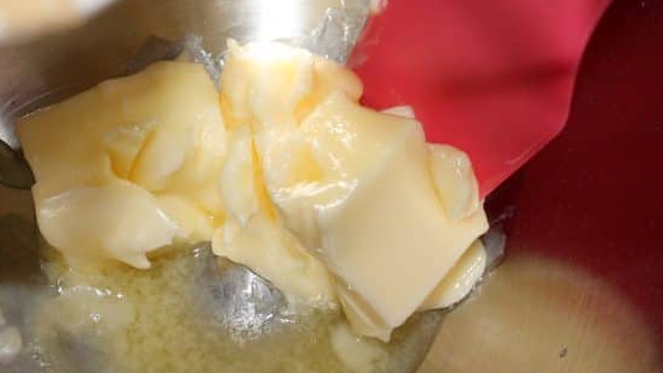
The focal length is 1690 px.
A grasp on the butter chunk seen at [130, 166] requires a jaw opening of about 44 mm.
